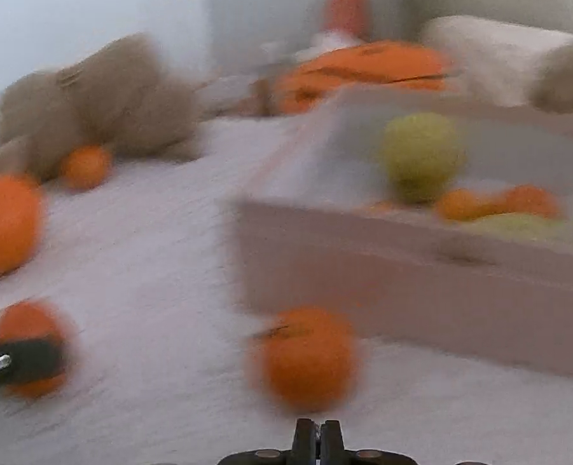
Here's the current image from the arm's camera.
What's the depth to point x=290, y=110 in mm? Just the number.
423
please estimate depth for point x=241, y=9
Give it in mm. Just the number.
1613
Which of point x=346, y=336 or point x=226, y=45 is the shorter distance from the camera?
point x=346, y=336
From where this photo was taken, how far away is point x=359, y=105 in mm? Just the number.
359
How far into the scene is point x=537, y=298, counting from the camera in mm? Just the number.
175
